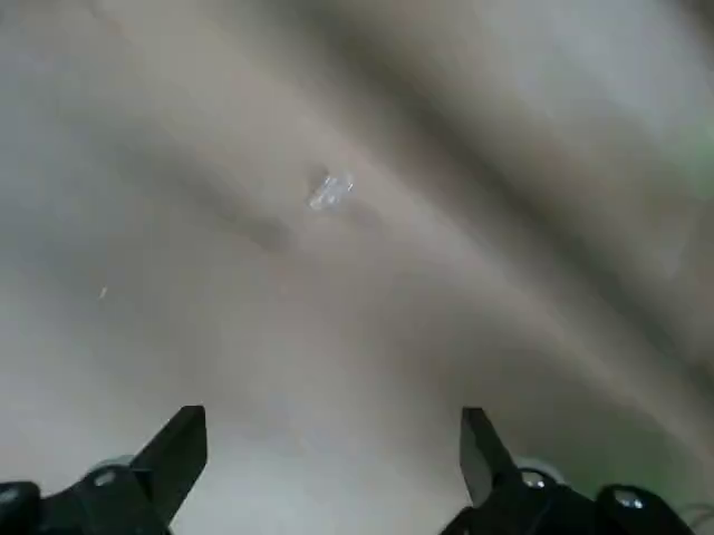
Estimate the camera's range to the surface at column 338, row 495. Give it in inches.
18.2 inches
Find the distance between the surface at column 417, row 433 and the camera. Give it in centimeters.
50.0 centimeters
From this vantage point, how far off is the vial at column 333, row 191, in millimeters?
505 millimeters
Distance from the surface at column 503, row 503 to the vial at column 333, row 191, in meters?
0.445 meters
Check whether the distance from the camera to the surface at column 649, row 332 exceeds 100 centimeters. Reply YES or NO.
NO
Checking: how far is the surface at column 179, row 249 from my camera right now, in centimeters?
43.9 centimeters
